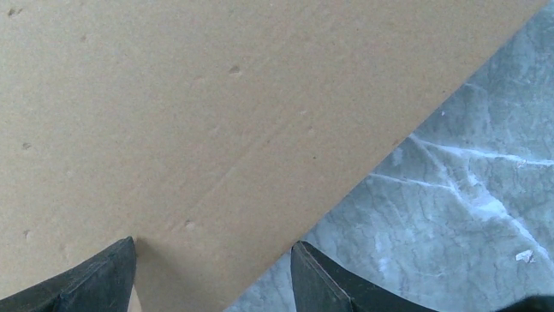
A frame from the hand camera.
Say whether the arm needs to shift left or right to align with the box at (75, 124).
left
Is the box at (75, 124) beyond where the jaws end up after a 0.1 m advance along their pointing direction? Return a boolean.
false
